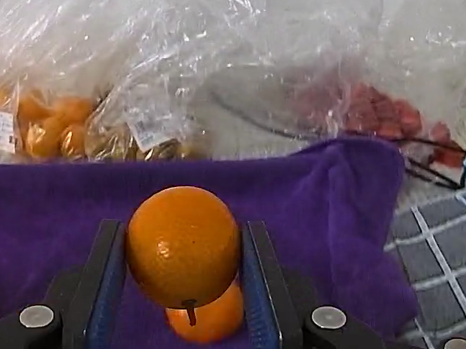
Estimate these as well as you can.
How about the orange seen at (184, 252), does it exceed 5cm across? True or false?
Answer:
false
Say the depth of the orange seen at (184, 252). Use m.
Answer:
about 0.104m
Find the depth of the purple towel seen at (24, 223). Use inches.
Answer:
about 12.9in
